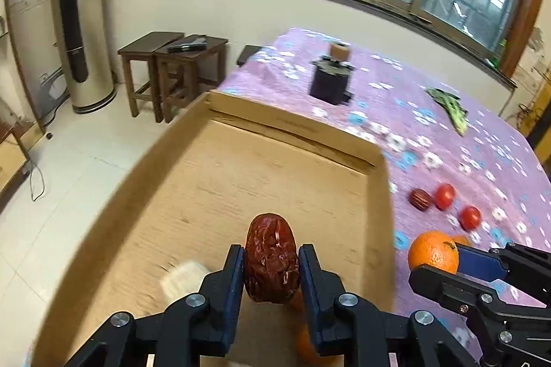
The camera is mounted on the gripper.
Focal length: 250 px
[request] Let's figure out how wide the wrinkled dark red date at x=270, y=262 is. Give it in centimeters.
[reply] 2.3
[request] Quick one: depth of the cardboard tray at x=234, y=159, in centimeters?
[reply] 24.8
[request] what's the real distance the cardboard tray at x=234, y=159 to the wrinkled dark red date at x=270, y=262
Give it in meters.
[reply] 0.159
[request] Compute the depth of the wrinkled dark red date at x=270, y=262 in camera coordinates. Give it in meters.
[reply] 0.106
